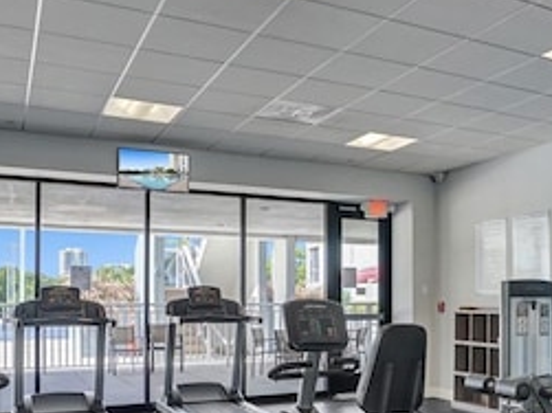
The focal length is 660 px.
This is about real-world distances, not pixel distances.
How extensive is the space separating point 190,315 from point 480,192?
3.97m

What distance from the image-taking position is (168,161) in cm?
767

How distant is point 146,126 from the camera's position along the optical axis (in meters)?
7.17

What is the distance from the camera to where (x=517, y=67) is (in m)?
4.96

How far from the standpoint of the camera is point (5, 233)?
8075 mm

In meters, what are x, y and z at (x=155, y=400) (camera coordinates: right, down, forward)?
(-1.40, 2.33, 8.01)

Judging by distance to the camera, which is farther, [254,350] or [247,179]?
[254,350]

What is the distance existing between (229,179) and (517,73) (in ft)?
12.9

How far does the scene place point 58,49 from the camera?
5107 mm

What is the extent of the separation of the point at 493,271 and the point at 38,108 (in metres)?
5.17

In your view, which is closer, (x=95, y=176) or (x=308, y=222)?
(x=95, y=176)

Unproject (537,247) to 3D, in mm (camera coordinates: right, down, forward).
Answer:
(2993, 448, 7175)

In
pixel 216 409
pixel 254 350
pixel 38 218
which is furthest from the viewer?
pixel 254 350

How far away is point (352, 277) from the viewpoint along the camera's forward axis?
9266mm

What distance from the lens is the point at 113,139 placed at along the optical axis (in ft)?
25.4

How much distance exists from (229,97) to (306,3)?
204 centimetres

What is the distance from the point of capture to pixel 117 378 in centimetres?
999

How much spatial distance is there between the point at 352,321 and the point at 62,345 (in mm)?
4310

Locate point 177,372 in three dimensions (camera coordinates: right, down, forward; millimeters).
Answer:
(-1363, 2394, 9613)

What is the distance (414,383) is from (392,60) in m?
2.69

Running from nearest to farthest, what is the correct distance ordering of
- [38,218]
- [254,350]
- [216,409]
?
[216,409], [38,218], [254,350]

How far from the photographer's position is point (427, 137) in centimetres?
716
